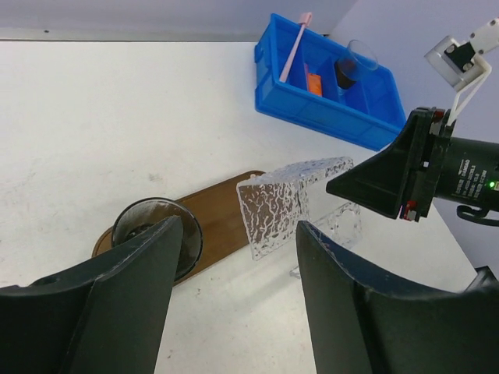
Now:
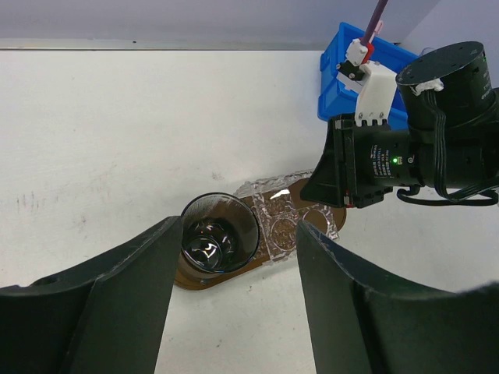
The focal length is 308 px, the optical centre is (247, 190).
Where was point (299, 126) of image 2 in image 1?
[237, 120]
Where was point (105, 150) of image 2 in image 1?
[20, 157]
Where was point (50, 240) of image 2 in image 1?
out of view
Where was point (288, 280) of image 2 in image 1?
[236, 278]
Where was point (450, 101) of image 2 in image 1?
moved
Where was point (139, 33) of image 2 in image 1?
[51, 21]
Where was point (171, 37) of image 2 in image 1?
[91, 27]
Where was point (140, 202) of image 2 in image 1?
[68, 212]
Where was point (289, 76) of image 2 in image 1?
[224, 69]
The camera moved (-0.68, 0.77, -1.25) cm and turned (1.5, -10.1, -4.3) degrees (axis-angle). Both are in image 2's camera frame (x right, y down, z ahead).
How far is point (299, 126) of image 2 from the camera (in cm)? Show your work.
In image 1: (237, 120)
Lens distortion: small
With the camera's turn undone = (237, 120) rotated by (-1.5, 10.1, 4.3) degrees = (297, 129)
Parallax in y = 129 − 126 = 3 px, too small to triangulate
Depth ≈ 57.8 cm
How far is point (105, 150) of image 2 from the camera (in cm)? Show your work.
In image 1: (20, 157)
Lens distortion: small
With the camera's turn undone = (20, 157) rotated by (-1.5, 10.1, 4.3) degrees = (98, 155)
Parallax in x = 98 − 105 = -7 px, too small to triangulate
Depth ≈ 43.5 cm
